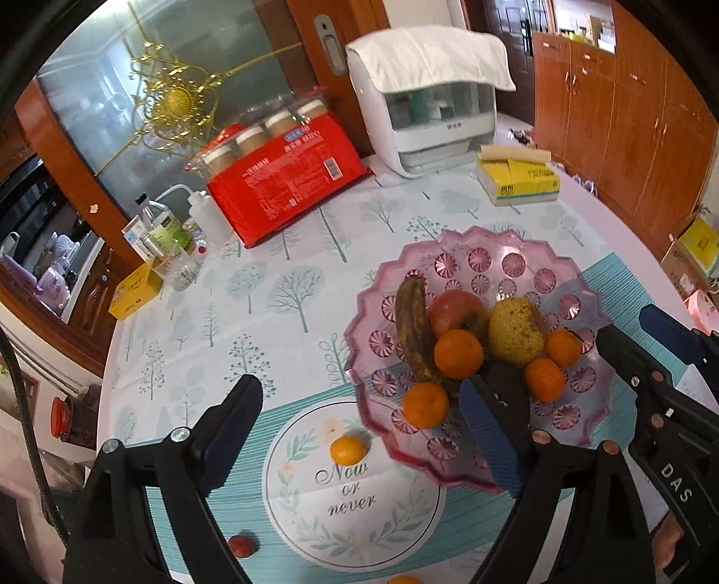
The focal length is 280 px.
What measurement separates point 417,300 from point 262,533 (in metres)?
0.317

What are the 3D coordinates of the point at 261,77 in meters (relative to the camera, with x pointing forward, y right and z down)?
(0.430, -0.214, -0.504)

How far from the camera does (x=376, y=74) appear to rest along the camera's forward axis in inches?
12.05

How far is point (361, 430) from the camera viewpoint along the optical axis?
0.278m

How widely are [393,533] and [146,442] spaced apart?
16.33 inches

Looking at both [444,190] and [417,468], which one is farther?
[444,190]

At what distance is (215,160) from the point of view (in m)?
0.400

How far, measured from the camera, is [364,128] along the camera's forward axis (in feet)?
1.791

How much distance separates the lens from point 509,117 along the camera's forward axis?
2122 mm

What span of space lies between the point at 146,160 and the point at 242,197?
1.161 ft

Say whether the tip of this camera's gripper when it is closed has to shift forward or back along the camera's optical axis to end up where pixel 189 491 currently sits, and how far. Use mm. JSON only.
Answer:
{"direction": "back", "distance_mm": 83}

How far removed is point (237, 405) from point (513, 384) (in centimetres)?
21.7

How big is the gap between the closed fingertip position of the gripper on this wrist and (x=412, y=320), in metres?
0.139

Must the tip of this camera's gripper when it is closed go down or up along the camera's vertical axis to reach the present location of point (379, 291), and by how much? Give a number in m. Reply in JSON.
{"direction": "up", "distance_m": 0.048}

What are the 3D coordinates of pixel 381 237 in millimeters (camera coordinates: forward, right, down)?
(430, 37, -106)

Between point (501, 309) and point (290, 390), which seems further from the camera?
point (290, 390)

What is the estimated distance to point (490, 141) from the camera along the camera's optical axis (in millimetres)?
462

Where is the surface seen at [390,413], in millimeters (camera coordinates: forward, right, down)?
(229, 29, 95)

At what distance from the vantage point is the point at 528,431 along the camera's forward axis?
0.230ft

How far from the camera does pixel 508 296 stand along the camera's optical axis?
11.65 inches

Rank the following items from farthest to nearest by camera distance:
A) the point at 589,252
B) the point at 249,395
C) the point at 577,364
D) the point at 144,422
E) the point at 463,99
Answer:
1. the point at 463,99
2. the point at 144,422
3. the point at 589,252
4. the point at 577,364
5. the point at 249,395

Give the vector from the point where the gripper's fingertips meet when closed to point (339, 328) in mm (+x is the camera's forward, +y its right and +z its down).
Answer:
(227, -23, -4)

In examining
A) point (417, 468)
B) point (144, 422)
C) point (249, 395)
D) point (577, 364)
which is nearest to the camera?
point (249, 395)

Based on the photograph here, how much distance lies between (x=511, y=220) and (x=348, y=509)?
1.512 ft

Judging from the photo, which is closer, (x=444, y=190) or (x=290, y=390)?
(x=290, y=390)

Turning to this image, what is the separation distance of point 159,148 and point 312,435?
69.3 cm

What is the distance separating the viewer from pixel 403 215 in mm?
448
